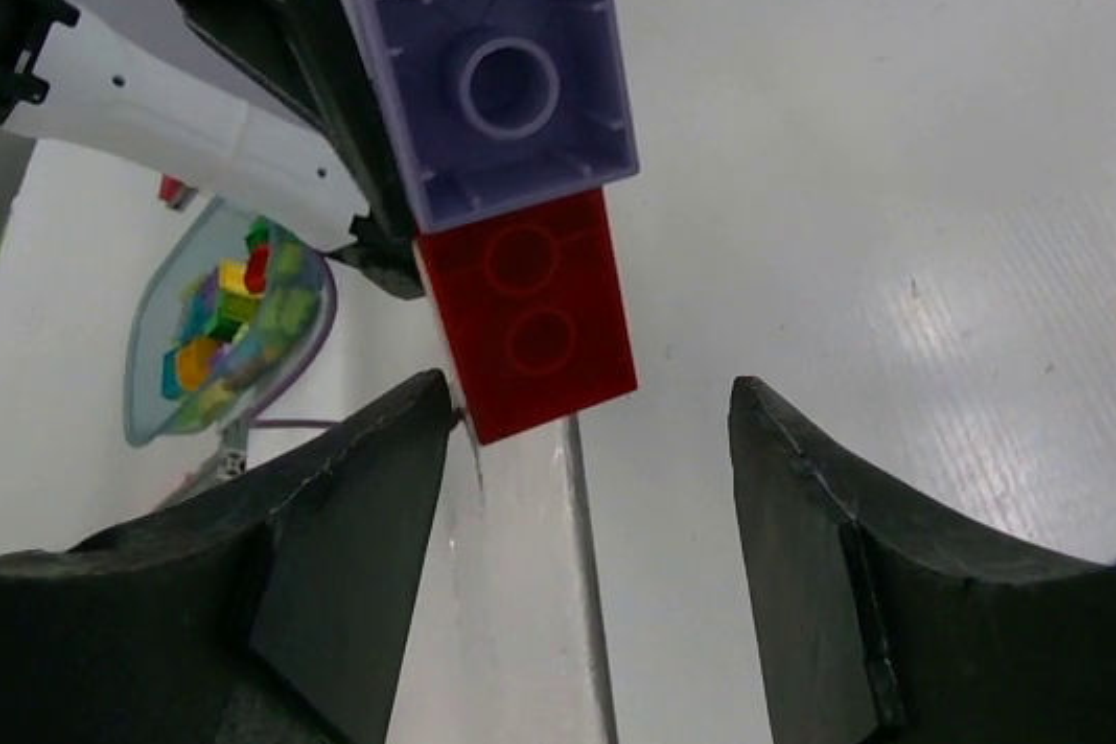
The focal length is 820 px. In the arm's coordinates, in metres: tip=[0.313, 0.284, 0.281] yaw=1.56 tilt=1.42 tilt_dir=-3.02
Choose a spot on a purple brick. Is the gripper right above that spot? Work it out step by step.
Purple brick: pixel (496, 61)
Going straight down, the gripper lands at: (587, 388)
Error right in the picture ≈ 0.033 m, ignoring height (the point only appears left of the landing spot because of the viewpoint)
Error up in the picture ≈ 0.022 m
Picture right, in the arm's axes = (cos(yaw), sin(yaw)) = (cos(1.56), sin(1.56)) = (0.011, 1.000)
Picture up, in the arm's axes = (-sin(yaw), cos(yaw)) = (-1.000, 0.011)
Move = error right × picture right + error up × picture up = 0.033 × (0.011, 1.000) + 0.022 × (-1.000, 0.011) = (-0.022, 0.033) m
Goal = tip + move = (0.313, 0.284) + (-0.022, 0.033) = (0.291, 0.317) m
Length of the move = √((-0.022)² + 0.033²) = 0.040 m
Lined up (within 0.02 m)? 0.040 ≥ 0.02, so no
